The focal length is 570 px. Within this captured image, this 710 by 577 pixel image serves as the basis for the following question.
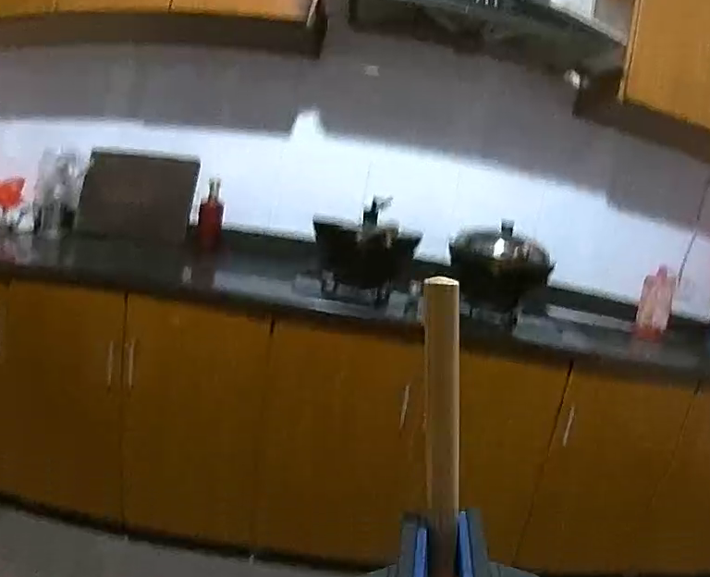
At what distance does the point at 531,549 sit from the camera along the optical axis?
146.6cm

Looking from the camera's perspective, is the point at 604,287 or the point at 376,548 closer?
the point at 376,548

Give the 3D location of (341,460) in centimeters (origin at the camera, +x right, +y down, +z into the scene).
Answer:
(-4.0, 43.3, 141.2)

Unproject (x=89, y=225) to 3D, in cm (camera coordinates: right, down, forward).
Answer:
(-91.2, -24.3, 180.4)

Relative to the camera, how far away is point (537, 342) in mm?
1374

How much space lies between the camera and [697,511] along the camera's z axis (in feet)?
4.748

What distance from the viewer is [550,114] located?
184.6 cm

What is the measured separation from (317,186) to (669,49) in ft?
3.959

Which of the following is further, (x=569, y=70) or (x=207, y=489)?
(x=569, y=70)

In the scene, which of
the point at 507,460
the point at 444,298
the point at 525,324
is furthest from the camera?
the point at 525,324

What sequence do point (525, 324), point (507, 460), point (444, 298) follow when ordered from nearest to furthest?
point (444, 298) → point (507, 460) → point (525, 324)

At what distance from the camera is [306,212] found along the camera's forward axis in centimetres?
188.4

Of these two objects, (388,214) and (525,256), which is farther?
(388,214)

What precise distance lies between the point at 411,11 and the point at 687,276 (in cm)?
138.1

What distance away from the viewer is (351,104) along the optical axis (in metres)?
1.845

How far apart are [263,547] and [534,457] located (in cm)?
79.5

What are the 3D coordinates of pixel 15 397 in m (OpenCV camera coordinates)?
(-0.967, 0.255, 1.382)

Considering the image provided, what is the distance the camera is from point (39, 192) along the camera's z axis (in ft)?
5.761

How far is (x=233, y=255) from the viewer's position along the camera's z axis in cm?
179.3

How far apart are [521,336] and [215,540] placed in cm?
100.8

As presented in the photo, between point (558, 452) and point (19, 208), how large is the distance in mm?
1952

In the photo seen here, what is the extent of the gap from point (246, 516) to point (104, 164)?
123.9cm

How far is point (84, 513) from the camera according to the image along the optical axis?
144.5cm
